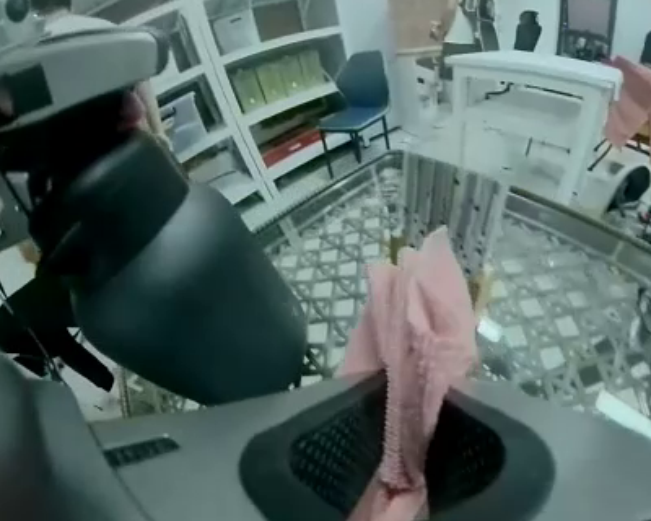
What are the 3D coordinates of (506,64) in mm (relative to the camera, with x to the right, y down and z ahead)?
(534, -651, 506)

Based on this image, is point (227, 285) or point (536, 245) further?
point (536, 245)

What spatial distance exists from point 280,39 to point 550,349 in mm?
2050

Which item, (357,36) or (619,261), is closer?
(619,261)

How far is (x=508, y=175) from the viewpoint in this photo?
4.188ft

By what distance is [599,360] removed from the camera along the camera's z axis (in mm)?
125

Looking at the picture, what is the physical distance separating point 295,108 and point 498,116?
6.394 feet

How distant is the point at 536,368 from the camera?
155mm

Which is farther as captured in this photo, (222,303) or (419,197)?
(419,197)

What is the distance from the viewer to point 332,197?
1.400ft

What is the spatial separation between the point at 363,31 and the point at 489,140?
1.41m

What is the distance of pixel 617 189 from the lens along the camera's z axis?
547 millimetres

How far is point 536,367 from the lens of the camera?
0.16 meters

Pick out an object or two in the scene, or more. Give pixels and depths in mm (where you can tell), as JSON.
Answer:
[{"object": "pink cloth", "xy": [422, 306]}, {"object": "dark rounded bulk", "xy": [178, 282], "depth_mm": 134}]

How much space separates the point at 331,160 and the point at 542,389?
2196 mm

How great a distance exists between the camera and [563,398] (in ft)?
0.42

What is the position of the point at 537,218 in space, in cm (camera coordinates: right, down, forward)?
(28.4, -5.7, 24.7)

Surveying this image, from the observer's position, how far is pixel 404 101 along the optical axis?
2.29 metres
